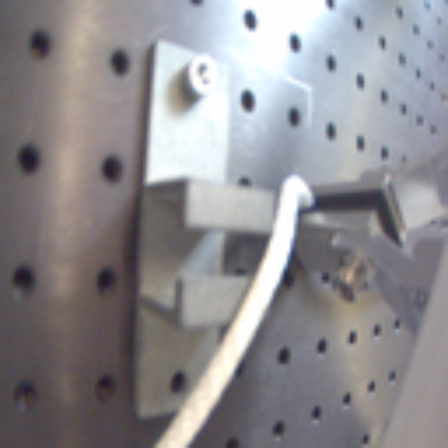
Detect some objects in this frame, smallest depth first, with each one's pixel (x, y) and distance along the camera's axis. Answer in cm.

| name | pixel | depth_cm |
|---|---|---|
| silver screw | [201, 75] | 11.5 |
| gray metal bracket | [187, 96] | 11.5 |

